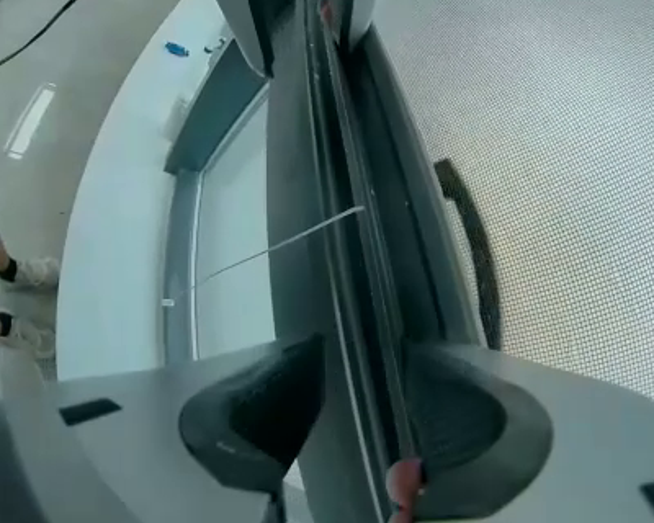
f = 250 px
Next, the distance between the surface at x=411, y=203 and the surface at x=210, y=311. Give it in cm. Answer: 60.3 cm
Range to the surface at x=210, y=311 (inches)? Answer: 23.5 in
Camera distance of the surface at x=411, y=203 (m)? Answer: 0.114 m
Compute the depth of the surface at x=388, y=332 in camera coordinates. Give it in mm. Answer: 115 mm
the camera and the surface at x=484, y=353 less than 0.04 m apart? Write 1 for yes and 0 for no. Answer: 0
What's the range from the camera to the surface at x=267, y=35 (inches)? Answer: 5.0 in
